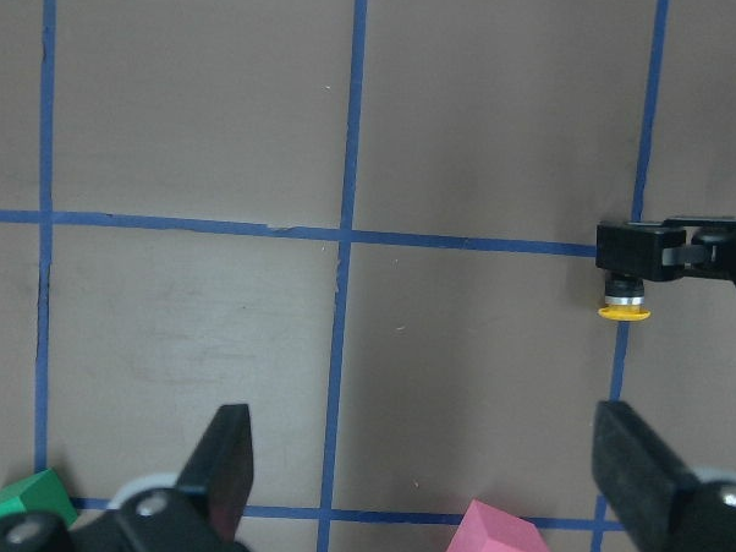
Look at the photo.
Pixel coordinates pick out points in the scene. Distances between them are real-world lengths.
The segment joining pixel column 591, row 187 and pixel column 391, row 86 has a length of 18 centimeters.
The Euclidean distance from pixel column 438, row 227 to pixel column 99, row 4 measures 31 centimeters.
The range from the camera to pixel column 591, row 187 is 46 centimeters.
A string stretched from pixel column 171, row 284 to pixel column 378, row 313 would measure 17 centimeters.
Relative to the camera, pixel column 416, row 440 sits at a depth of 48 centimeters.
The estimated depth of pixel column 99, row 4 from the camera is 44 centimeters.
